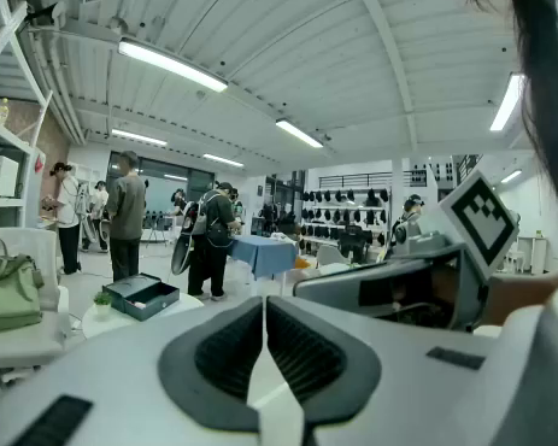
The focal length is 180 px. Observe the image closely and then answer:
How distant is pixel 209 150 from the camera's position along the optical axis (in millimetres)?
4293

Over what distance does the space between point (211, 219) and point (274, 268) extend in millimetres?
893

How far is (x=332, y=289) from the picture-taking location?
0.406 feet

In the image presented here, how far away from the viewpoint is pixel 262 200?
4943 mm

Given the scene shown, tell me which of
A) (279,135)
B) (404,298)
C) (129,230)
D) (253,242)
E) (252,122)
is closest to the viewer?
(404,298)

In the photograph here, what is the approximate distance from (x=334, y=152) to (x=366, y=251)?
250.0 centimetres

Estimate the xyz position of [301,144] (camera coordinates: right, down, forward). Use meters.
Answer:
(0.561, -1.856, 4.047)

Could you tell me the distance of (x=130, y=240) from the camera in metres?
1.350

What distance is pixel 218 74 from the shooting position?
184.6 centimetres

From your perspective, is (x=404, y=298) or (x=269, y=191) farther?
(x=269, y=191)

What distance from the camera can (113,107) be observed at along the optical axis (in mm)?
2192

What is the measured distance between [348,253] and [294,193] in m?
2.256

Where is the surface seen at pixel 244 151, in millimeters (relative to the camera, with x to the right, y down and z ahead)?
(-973, -2032, 4823)

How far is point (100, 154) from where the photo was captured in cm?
309.7

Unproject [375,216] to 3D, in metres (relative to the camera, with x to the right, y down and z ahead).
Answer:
(1.939, -0.114, 3.465)

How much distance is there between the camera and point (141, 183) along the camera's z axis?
1.403 metres

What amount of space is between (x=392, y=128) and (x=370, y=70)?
1.527m

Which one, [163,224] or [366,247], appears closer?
[366,247]

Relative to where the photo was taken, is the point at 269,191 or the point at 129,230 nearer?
the point at 129,230

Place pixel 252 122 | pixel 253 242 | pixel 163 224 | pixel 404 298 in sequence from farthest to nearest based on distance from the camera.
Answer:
pixel 163 224 > pixel 252 122 > pixel 253 242 > pixel 404 298

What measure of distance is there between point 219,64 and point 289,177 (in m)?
3.466

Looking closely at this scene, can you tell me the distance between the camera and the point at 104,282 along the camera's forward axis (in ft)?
5.584

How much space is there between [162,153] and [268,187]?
307.5 cm
